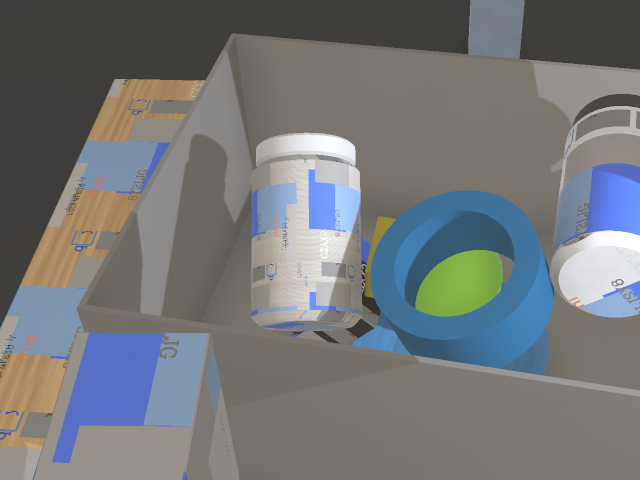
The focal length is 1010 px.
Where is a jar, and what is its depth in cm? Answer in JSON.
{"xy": [306, 234], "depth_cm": 66.0}
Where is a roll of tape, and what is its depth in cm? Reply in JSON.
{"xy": [444, 238], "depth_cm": 66.9}
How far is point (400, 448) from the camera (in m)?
0.614
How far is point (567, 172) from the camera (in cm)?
66.8
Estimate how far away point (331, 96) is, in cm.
81.8
